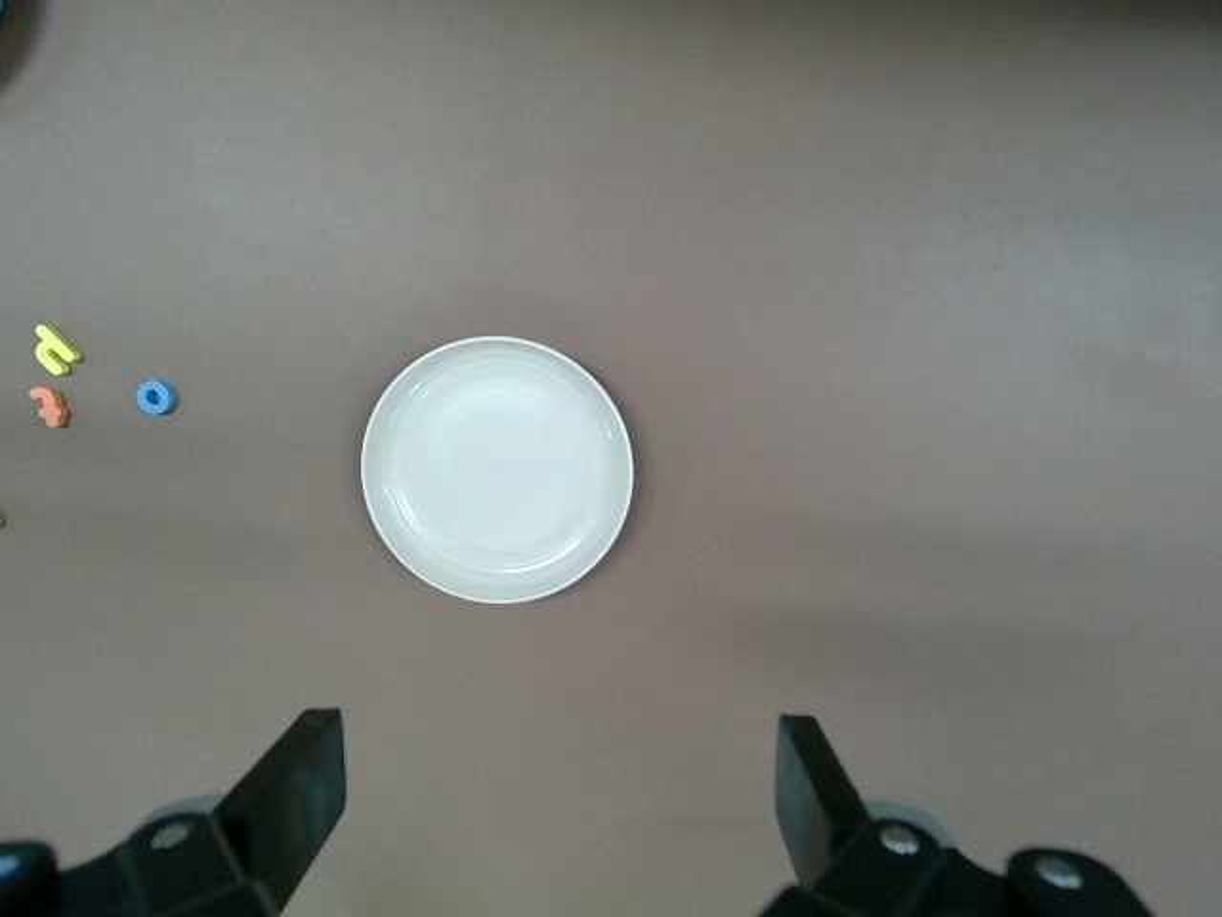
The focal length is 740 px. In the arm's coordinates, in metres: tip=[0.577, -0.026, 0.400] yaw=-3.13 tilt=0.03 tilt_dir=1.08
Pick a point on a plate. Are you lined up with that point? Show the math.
Plate: at (499, 449)
Spot straight below the gripper: (604, 466)
Offset right in the image ≈ -0.079 m
Offset up in the image ≈ 0.012 m
Image right, in the arm's axes = (cos(yaw), sin(yaw)) = (cos(-3.13), sin(-3.13)) = (-1.000, -0.012)
Image up, in the arm's axes = (-sin(yaw), cos(yaw)) = (0.012, -1.000)
Move = offset right · image right + offset up · image up = -0.079 · (-1.000, -0.012) + 0.012 · (0.012, -1.000) = (0.079, -0.011) m
New position = tip + move = (0.577, -0.026) + (0.079, -0.011) = (0.656, -0.037) m
Distance to move = √(0.079² + (-0.011)²) = 0.080 m
Lined up (within 0.02 m)? 0.080 ≥ 0.02, so no
